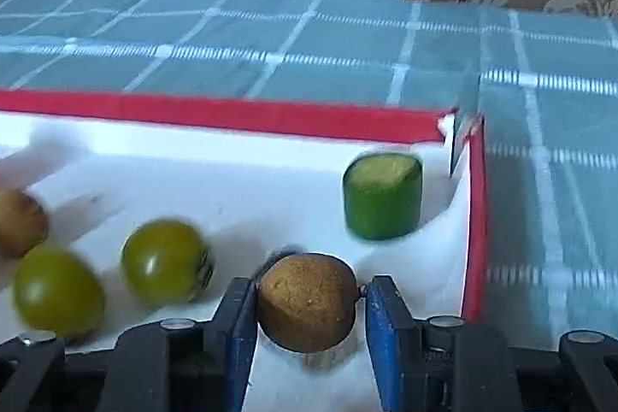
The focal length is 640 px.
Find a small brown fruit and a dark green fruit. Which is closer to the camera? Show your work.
Small brown fruit: at (309, 295), depth ≈ 12.8 cm
Dark green fruit: at (167, 256), depth ≈ 22.4 cm
Comparison: 12.8 < 22.4
Answer: small brown fruit
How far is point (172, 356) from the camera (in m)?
0.091
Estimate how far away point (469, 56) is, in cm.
46.2
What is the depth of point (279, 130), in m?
0.319
